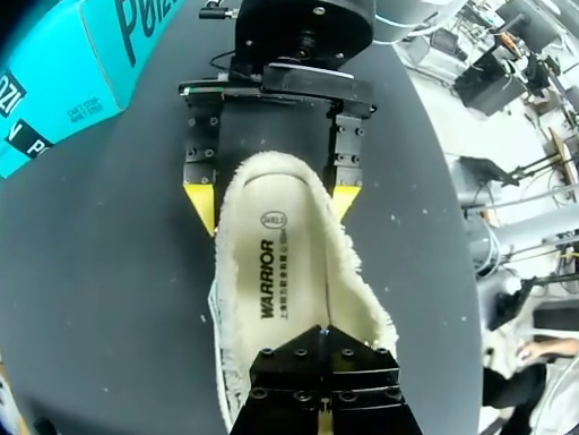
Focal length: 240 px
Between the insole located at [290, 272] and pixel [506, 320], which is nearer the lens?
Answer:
insole located at [290, 272]
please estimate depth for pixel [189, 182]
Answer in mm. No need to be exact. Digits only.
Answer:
137
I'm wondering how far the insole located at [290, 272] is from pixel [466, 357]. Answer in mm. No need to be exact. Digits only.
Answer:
232
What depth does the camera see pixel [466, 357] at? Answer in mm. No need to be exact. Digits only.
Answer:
180
